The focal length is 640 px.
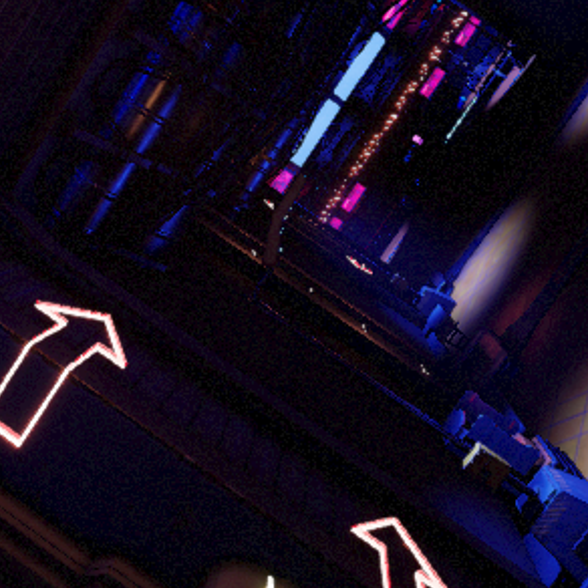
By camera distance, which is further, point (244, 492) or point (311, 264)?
point (311, 264)

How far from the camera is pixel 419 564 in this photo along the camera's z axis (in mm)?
7528

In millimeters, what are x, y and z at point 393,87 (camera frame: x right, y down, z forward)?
(6315, -13342, 39923)

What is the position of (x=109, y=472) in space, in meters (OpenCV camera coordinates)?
(-1.67, 1.55, 6.04)

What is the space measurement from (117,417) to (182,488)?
0.85m

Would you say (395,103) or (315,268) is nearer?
(315,268)

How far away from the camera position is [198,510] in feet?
19.8

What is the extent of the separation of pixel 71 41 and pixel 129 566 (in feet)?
18.8

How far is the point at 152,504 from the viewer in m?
6.07

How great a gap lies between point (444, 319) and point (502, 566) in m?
11.3

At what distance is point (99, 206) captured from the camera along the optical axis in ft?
30.6

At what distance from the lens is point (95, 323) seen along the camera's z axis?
756 cm

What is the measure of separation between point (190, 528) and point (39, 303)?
9.57ft

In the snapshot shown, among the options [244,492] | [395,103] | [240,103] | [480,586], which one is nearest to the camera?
[244,492]

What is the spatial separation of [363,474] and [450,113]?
160ft

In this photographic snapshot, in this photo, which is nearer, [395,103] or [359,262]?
[359,262]

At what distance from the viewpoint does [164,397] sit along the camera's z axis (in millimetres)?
7093

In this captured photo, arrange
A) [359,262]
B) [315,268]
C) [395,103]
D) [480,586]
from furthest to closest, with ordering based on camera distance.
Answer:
[395,103]
[359,262]
[315,268]
[480,586]

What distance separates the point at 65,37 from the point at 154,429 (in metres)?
4.64

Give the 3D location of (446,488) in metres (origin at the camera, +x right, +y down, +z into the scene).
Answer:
(2.35, 2.93, 10.76)

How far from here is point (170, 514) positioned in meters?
6.07

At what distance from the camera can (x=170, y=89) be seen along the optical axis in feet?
29.1

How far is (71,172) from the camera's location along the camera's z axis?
938 centimetres
